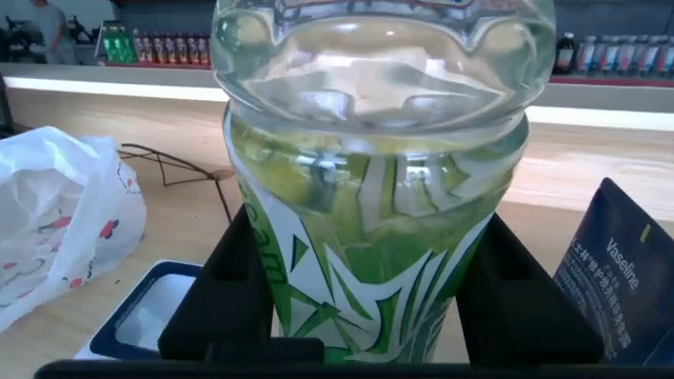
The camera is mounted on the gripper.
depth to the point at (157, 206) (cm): 55
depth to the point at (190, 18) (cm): 201
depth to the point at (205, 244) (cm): 46
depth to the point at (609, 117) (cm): 34
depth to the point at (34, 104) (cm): 77
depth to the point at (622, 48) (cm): 142
